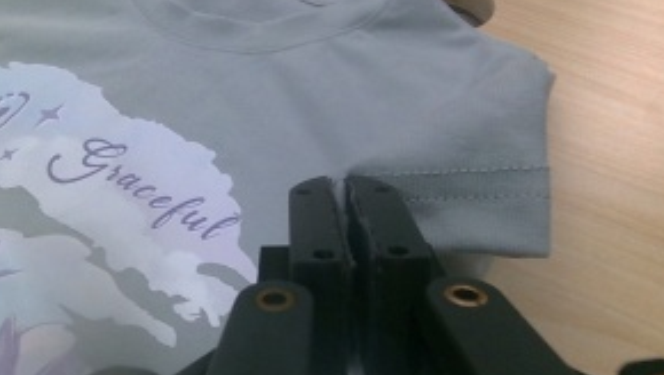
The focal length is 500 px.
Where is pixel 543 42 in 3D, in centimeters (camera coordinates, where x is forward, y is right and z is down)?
(25.6, 10.5, -7.2)

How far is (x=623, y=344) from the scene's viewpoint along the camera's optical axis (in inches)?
6.65

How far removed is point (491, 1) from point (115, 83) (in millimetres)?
202

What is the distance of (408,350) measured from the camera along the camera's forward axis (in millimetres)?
78

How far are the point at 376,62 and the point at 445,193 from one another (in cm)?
10.2

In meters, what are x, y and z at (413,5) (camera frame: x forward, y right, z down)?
(0.252, 0.040, -0.091)

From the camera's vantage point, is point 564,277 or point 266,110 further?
point 266,110

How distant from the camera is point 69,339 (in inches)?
6.26

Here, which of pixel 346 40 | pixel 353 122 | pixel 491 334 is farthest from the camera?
pixel 346 40

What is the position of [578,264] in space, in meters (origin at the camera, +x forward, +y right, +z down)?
(0.185, 0.088, 0.028)

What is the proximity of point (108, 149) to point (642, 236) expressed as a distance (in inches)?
8.47

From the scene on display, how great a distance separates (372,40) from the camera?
249 millimetres

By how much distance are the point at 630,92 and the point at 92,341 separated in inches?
9.73

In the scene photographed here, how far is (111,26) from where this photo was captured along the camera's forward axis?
0.846 feet

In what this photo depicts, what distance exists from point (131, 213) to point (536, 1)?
0.769 feet

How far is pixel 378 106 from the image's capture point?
0.742 feet

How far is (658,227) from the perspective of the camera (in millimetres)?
195

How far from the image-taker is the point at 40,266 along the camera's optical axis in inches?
6.89

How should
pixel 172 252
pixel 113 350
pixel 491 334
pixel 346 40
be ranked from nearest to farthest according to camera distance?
pixel 491 334, pixel 113 350, pixel 172 252, pixel 346 40

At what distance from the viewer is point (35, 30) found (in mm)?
255

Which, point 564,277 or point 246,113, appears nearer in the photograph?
point 564,277

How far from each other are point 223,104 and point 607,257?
16.7 cm

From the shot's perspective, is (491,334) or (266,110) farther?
(266,110)
